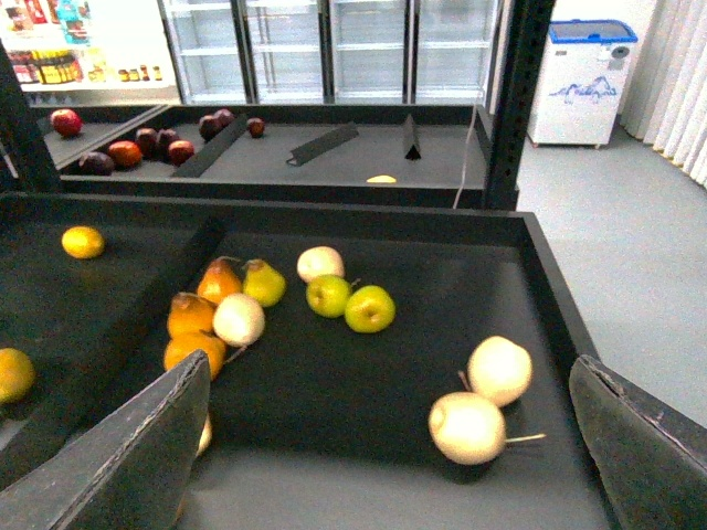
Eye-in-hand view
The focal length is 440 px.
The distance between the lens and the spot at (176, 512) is 8.6 centimeters.
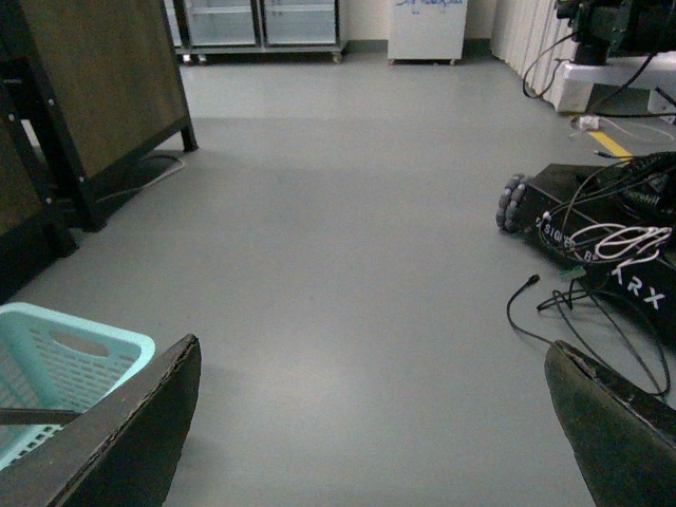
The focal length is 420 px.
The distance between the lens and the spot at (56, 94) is 105.9 centimeters.
